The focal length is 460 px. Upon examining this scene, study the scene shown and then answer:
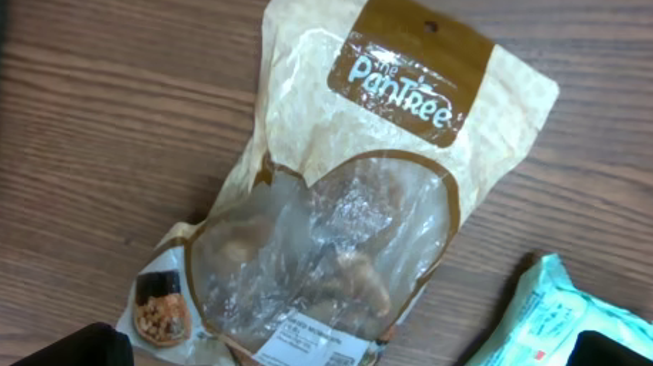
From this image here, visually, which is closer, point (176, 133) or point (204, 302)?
point (204, 302)

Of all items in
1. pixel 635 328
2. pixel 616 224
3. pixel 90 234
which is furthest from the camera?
pixel 90 234

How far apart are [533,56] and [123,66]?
224mm

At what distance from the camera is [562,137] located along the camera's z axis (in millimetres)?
244

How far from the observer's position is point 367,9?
0.742 feet

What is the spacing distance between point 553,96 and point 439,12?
76mm

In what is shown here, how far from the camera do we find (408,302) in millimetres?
243

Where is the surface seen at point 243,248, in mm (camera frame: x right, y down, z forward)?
(-39, 31, 222)

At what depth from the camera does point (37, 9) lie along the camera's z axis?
0.862ft

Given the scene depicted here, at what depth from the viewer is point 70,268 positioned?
270mm

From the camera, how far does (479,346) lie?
25.4 centimetres

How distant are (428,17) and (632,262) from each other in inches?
6.80

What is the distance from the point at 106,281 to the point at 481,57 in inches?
9.44

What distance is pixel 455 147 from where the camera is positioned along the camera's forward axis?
0.225 m

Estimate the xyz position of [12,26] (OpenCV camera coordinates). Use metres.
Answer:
(-0.175, -0.087, 0.264)

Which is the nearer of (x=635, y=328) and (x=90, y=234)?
(x=635, y=328)

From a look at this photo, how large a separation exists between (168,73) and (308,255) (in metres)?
0.129

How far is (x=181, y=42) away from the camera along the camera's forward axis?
25.8 centimetres

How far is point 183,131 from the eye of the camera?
0.854 feet

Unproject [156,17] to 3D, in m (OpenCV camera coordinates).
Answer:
(-0.093, -0.091, 0.258)

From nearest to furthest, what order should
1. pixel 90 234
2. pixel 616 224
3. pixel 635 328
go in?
1. pixel 635 328
2. pixel 616 224
3. pixel 90 234

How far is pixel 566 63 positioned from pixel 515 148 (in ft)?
0.181

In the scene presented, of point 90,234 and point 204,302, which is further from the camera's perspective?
point 90,234
